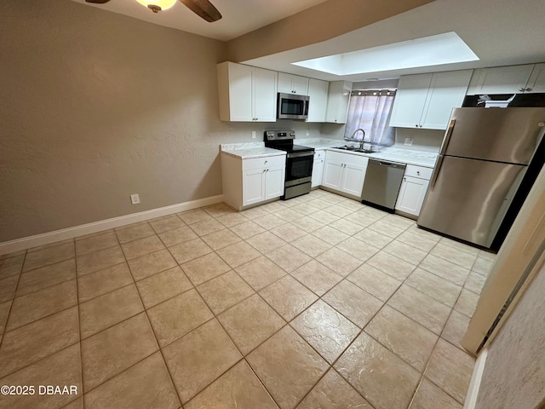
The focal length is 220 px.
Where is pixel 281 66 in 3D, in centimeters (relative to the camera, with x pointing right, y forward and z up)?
(13, 317, 201)

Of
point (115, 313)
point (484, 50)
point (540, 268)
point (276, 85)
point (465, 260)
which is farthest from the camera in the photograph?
point (276, 85)

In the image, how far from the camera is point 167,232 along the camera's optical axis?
286 centimetres

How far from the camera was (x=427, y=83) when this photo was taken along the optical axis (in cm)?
314

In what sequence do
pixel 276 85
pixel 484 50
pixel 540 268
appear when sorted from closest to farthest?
pixel 540 268 → pixel 484 50 → pixel 276 85

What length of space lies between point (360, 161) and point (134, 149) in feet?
11.3

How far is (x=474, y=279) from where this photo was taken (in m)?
2.20

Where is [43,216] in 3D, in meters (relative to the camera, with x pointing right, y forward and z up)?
(-2.56, 2.43, -0.13)

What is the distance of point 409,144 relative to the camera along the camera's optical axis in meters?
3.72

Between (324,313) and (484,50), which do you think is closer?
(324,313)

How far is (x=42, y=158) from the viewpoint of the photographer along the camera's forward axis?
2.29m

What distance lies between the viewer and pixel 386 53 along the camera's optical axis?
330 cm

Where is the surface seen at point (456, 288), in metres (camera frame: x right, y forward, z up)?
(1.75, 2.08, -0.80)

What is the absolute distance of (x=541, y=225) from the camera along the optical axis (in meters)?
1.16

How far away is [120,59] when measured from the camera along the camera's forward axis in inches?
96.8

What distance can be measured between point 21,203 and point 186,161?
1.79m

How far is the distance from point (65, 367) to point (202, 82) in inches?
129

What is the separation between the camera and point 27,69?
204cm

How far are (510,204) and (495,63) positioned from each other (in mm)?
1617

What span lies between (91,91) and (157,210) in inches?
62.9

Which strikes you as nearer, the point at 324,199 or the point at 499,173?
the point at 499,173

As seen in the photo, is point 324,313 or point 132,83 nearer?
point 324,313

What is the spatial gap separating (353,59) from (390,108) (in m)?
1.06
